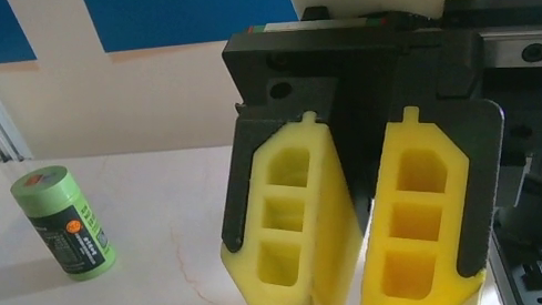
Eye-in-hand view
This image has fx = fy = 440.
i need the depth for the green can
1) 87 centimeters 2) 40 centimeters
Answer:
2
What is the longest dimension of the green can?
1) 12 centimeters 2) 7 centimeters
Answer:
1
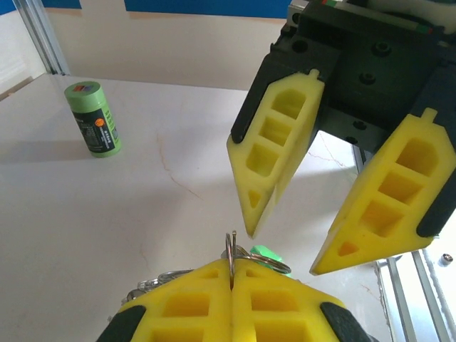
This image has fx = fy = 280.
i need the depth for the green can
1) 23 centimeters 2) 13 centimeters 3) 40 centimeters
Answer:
3
